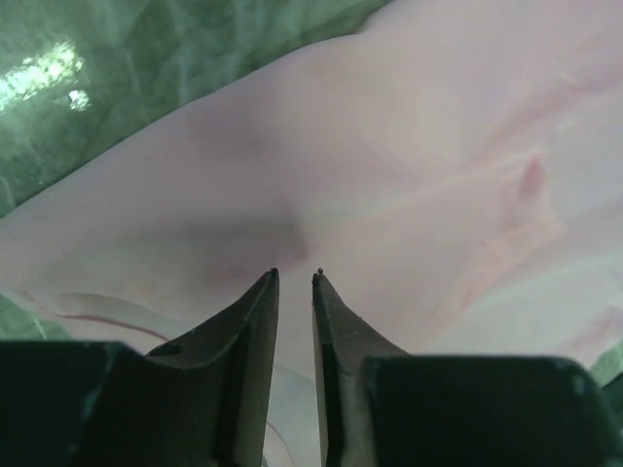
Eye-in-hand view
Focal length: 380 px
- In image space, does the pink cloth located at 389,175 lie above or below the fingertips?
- The pink cloth located at 389,175 appears above the fingertips in the frame.
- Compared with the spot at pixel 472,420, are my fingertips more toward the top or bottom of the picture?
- The fingertips are closer to the top edge than the spot at pixel 472,420.
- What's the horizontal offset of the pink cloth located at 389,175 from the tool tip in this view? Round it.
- Close to 4 centimetres right.
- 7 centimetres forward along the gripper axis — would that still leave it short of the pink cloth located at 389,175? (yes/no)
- no
